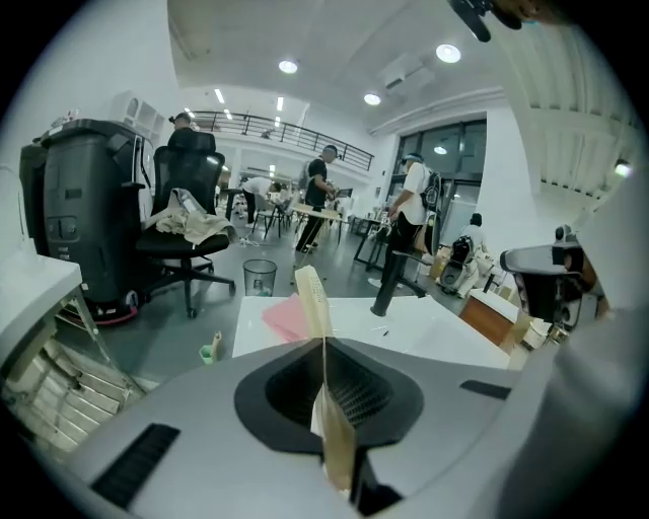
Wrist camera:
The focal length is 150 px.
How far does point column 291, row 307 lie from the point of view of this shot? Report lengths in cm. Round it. 33cm
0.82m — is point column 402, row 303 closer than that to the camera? yes
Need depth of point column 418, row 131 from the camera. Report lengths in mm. 3763mm
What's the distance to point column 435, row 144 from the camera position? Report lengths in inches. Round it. 134in
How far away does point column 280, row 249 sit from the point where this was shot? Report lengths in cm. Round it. 222cm
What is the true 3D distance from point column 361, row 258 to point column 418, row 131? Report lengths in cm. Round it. 512cm
